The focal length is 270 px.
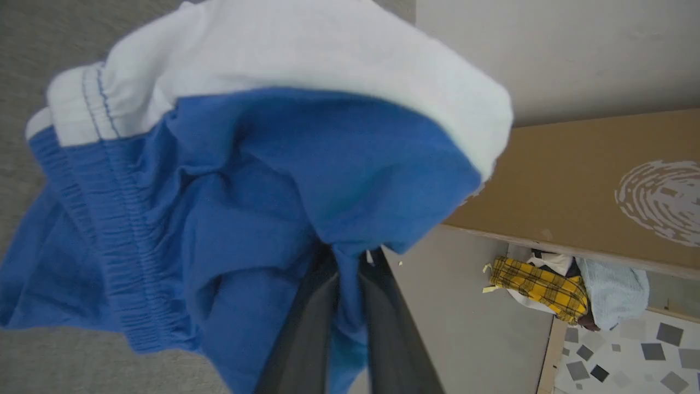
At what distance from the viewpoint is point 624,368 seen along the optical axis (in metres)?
1.34

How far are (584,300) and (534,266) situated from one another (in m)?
0.20

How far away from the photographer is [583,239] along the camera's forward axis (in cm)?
50.9

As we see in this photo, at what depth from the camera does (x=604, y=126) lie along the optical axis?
521mm

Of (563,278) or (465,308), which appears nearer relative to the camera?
(465,308)

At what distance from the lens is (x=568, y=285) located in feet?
3.14

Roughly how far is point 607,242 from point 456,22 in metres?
0.48

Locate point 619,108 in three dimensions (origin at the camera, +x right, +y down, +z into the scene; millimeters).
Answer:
(545, -180, 518)

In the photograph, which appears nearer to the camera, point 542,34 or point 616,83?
point 542,34

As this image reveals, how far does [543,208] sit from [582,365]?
5.308ft

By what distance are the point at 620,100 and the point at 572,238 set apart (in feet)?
0.93

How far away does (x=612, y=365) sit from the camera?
1.40 metres

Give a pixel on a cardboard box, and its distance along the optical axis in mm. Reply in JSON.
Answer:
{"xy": [575, 181], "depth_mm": 542}

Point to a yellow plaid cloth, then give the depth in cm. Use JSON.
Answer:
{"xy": [538, 287], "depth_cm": 100.1}

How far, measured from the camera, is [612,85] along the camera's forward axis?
18.44 inches

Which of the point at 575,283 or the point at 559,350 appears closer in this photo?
the point at 575,283

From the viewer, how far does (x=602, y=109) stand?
1.755ft

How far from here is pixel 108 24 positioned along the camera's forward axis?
11.8 centimetres

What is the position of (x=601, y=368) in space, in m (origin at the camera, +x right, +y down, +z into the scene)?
(1.417, 0.962, 1.429)

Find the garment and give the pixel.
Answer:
(218, 163)
